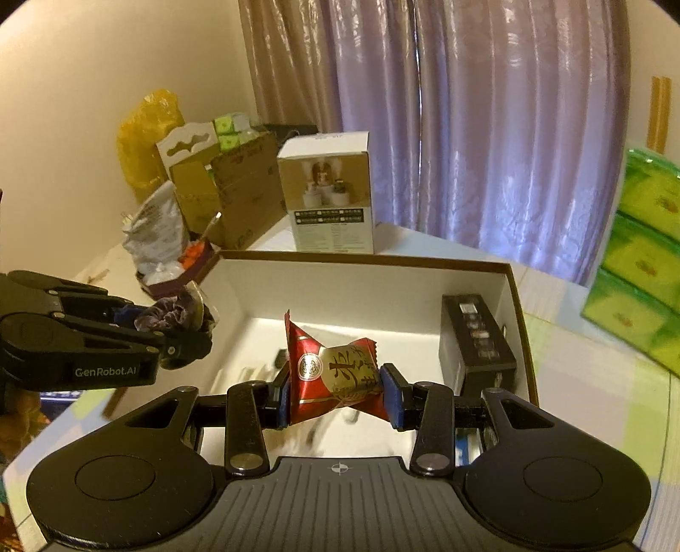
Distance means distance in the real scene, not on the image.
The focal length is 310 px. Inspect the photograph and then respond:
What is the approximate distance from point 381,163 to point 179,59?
1243mm

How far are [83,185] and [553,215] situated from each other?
211.9 centimetres

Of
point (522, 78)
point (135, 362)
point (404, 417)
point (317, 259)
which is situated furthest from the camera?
point (522, 78)

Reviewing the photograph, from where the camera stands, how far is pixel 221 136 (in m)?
1.245

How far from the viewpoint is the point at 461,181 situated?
4.084ft

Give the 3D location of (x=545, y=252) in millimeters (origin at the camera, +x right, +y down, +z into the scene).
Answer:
(890, -181, 1154)

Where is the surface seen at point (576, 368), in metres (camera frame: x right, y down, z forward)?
(0.296, 0.093, 0.307)

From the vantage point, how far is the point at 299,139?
47.2cm

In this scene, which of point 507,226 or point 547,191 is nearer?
point 547,191

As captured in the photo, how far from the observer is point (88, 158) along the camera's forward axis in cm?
106.6

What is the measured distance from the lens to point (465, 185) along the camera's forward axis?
1.250 m

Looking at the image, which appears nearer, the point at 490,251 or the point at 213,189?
the point at 213,189

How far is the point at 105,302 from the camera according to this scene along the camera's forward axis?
0.186 metres

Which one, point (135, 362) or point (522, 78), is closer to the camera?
point (135, 362)

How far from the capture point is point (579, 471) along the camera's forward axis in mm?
43

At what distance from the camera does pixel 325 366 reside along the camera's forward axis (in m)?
0.119

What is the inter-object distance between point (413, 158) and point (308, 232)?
39.60 inches

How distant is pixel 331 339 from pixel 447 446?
13.35 inches

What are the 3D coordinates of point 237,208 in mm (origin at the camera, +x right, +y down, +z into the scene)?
(-386, -326, 1139)

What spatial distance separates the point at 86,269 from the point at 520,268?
69.81 inches

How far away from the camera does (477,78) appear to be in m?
0.935

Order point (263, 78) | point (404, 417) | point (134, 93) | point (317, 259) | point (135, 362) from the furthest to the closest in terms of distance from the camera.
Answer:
point (263, 78)
point (134, 93)
point (317, 259)
point (135, 362)
point (404, 417)

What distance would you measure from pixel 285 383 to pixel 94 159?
1.675m
